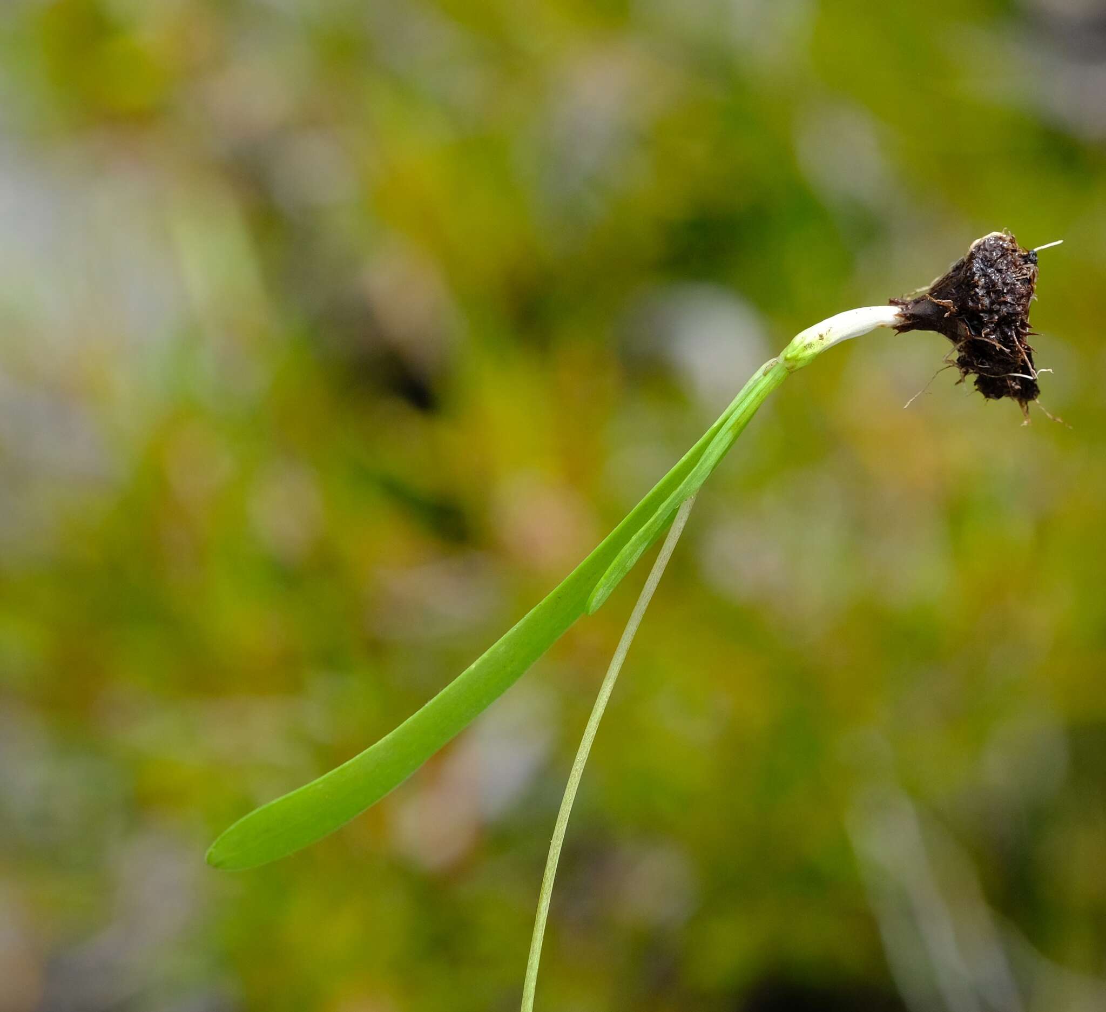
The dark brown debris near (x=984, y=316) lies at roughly 10.2 cm from the camera.
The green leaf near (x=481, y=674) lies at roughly 9.1 cm from the camera.
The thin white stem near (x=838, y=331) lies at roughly 9.2 cm from the camera.
